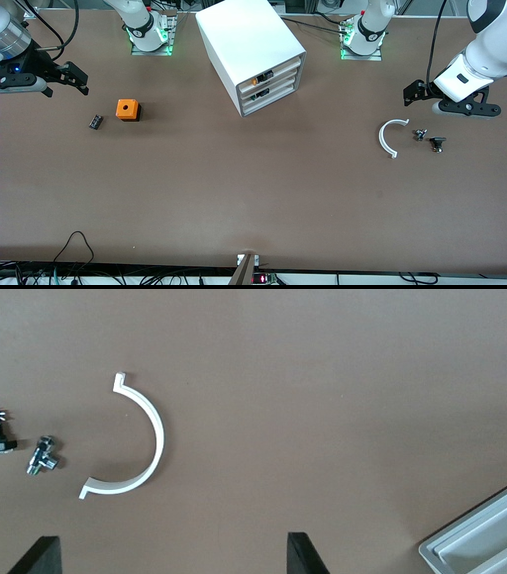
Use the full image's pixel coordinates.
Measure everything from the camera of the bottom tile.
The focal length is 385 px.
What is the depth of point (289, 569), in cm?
14.6
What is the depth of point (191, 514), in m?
0.577
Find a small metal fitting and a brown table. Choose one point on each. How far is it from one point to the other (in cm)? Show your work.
Small metal fitting: at (43, 455), depth ≈ 55.8 cm
Brown table: at (326, 305), depth ≈ 52.0 cm
Gap in the image plane ≈ 45.3 cm
Depth gap = 55.8 - 52.0 = 3.8 cm
Total distance = √(gap in the image plane² + depth gap²) = √(45.3² + 3.8²) = 45.5 cm
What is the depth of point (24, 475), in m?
0.577
